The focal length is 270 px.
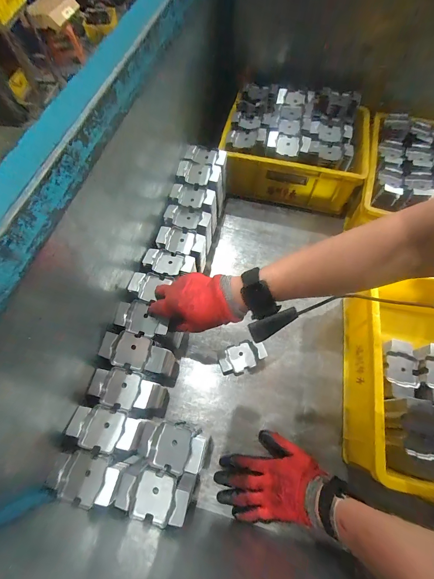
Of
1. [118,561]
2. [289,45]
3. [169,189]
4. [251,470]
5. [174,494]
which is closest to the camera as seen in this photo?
[118,561]

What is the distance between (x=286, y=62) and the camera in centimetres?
68.2

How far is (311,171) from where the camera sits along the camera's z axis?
590 millimetres

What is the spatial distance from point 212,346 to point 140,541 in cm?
30.5

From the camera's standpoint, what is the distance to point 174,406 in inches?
19.52

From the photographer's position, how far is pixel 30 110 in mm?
1798

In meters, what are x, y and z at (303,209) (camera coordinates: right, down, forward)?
(0.225, -0.206, 0.688)

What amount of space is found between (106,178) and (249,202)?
13.77 inches

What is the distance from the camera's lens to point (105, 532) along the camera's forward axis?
291mm

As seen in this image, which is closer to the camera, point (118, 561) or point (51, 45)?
point (118, 561)

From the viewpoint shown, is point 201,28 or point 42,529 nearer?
point 42,529

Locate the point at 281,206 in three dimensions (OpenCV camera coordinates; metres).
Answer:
(0.168, -0.216, 0.692)

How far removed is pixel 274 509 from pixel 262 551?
0.239ft

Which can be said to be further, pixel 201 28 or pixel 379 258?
pixel 201 28

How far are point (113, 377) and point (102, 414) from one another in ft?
0.172

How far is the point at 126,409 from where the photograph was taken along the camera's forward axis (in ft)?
1.276

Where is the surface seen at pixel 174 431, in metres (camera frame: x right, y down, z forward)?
(-0.060, 0.202, 0.379)

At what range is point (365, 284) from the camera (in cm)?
31.7

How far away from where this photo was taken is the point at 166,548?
0.969 ft

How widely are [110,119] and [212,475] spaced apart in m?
0.534

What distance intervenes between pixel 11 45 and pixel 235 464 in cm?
238.1

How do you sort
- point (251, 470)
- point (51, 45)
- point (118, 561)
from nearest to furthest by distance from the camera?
point (118, 561) → point (251, 470) → point (51, 45)

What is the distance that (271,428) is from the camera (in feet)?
1.594
